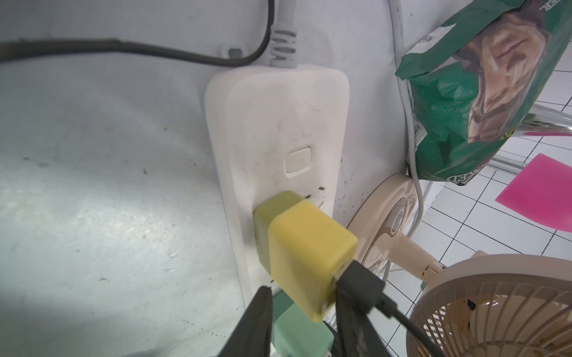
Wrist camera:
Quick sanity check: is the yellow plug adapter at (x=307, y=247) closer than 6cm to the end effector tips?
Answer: Yes
